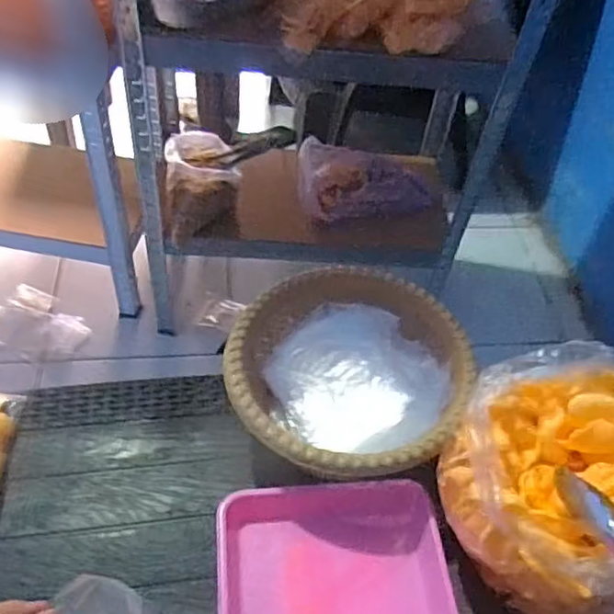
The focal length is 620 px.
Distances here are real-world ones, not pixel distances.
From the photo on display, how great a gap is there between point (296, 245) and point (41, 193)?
95.0 cm

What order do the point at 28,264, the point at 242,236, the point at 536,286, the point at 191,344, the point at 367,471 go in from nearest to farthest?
the point at 367,471
the point at 242,236
the point at 191,344
the point at 28,264
the point at 536,286

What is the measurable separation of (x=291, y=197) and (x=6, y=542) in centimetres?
81.1

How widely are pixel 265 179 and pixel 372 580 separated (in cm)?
80.7

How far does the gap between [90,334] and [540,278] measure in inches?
47.70

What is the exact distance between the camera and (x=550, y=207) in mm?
1813

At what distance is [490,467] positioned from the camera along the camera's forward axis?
0.548 metres

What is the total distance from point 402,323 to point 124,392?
0.372 m

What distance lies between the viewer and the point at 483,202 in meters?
1.827

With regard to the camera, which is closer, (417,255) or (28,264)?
(417,255)

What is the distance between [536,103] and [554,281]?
0.502 m

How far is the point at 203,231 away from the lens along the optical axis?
1.209 metres

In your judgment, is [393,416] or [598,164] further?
[598,164]

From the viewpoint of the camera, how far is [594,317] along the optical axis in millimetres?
1631

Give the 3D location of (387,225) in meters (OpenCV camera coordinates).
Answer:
(0.167, -0.169, 1.292)

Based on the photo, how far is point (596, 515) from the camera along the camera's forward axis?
1.643ft

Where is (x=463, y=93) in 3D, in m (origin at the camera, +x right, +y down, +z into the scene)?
(0.339, -0.463, 1.346)

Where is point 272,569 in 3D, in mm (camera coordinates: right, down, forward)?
(-35, 266, 630)

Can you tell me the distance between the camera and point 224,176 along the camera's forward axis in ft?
3.791

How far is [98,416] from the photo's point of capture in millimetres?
779

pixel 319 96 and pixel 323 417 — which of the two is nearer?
pixel 323 417

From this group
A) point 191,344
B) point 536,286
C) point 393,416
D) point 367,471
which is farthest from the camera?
point 536,286

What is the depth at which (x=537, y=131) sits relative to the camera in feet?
5.837
